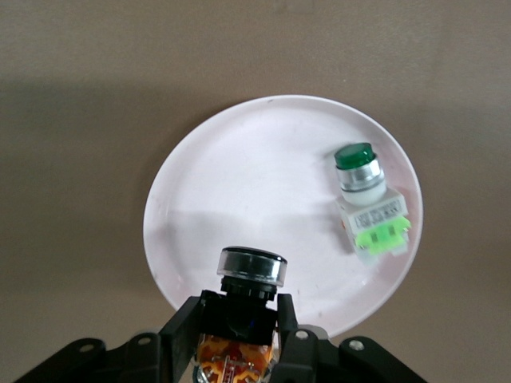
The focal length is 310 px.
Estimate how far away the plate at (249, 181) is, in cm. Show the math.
Real size ≈ 17.7 cm
Edges: (152, 185), (420, 234)
Size in the image = √((420 - 152)² + (234 - 185)²) = 272 px
Depth = focal length · real size / size in the image = 310 · 17.7 / 272 = 20.2 cm
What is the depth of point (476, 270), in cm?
24.7
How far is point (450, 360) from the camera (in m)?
0.28
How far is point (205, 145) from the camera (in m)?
0.19
